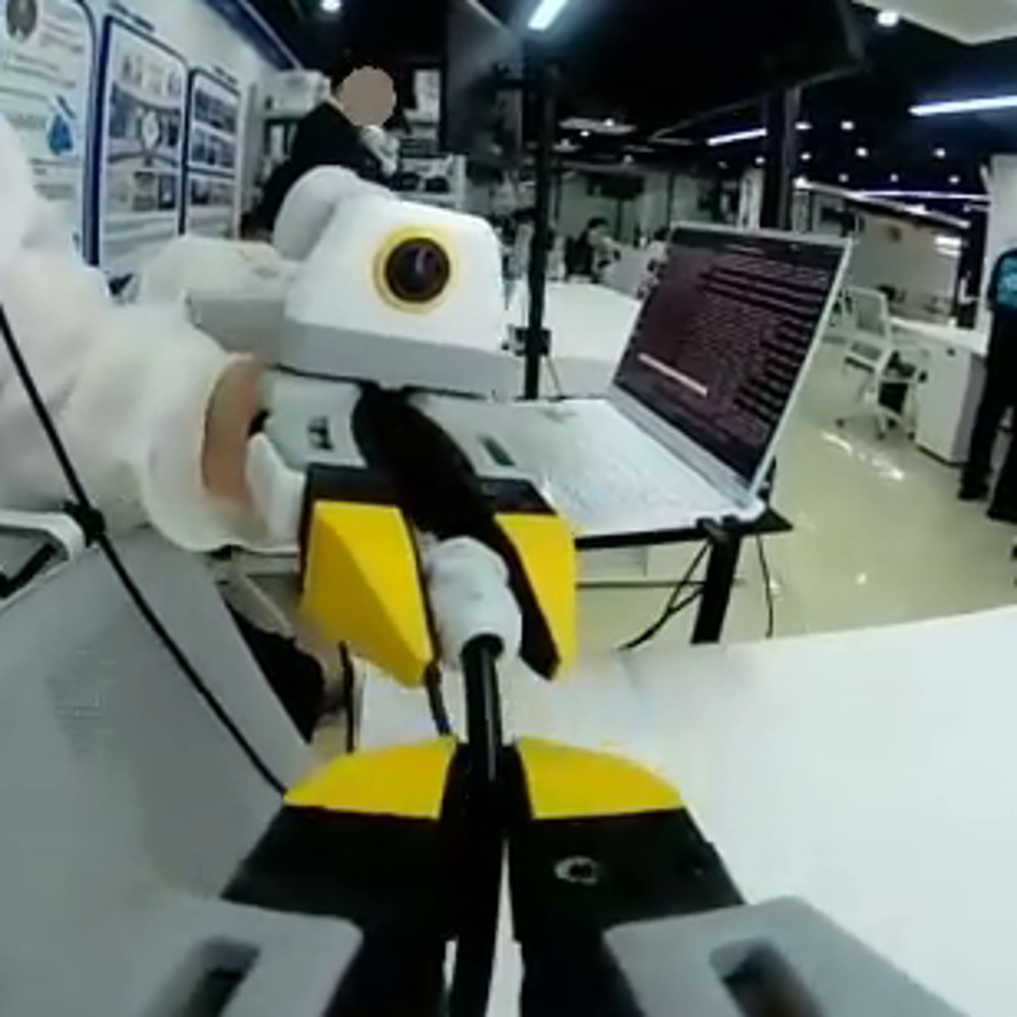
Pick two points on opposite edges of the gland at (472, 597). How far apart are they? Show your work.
Real size ≈ 1.7 cm
Edge pixels: (432, 607), (509, 590)
Size in pixels = √((509 − 432)² + (607 − 590)²) = 79 px
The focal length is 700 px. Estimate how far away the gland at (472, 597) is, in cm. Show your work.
Depth = focal length × real size ÷ size in pixels = 700 × 1.7 ÷ 79 = 15.1 cm
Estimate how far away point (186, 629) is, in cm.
33.9
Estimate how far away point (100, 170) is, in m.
2.237
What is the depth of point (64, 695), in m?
0.243
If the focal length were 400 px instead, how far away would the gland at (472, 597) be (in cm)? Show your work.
Depth = focal length × real size ÷ size in pixels = 400 × 1.7 ÷ 79 = 8.6 cm
